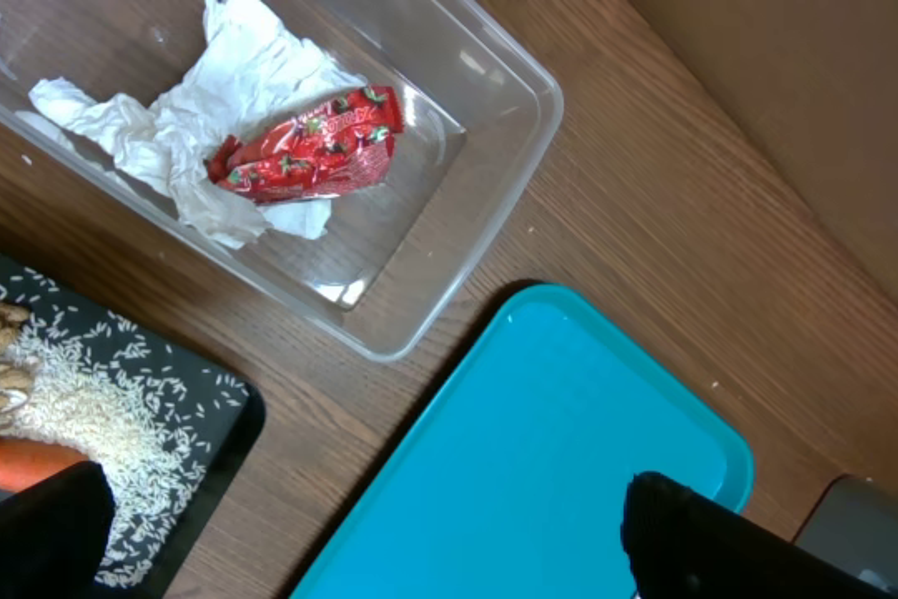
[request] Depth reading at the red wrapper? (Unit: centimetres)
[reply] 30.8 cm.
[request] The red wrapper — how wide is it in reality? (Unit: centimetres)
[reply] 4.7 cm.
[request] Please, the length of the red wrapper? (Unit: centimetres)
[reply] 11.6 cm.
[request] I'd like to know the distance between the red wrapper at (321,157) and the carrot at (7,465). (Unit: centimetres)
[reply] 26.2 cm.
